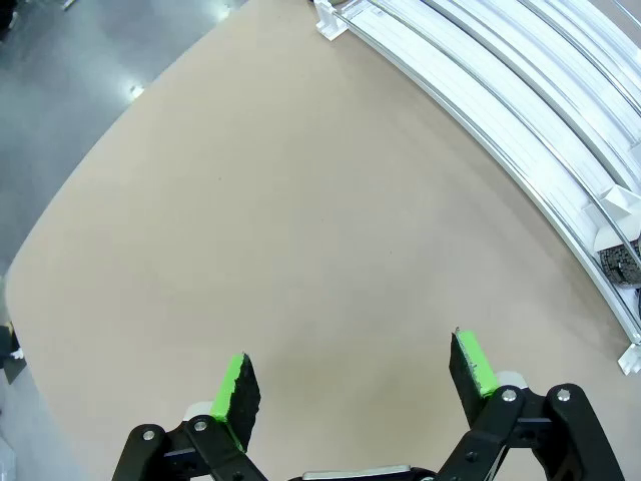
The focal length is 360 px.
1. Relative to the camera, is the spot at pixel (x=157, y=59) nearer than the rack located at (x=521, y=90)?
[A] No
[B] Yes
[A] No
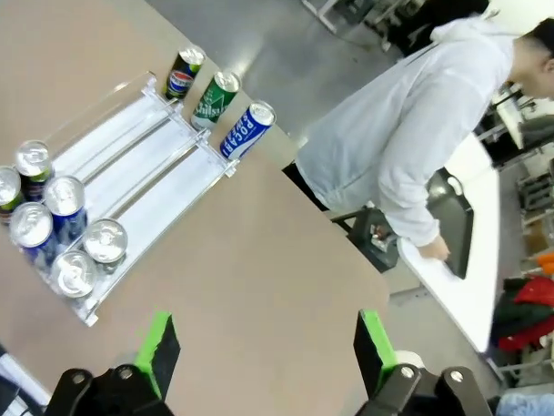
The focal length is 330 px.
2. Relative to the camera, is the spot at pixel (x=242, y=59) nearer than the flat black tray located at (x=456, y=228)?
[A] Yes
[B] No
[B] No
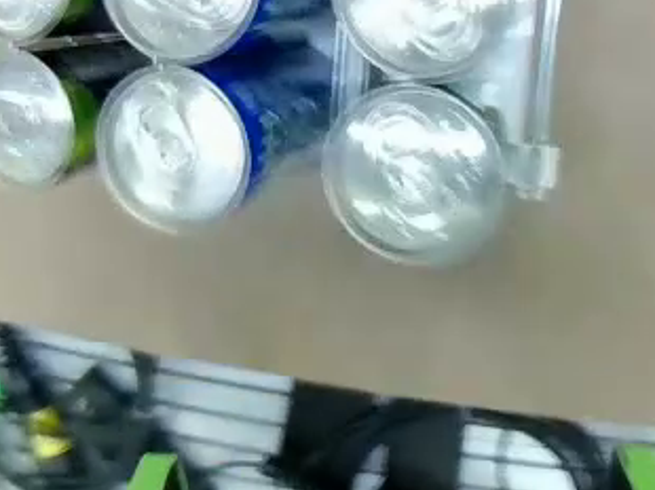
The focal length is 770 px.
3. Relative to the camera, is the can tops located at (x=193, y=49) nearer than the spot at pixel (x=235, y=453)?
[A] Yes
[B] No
[A] Yes
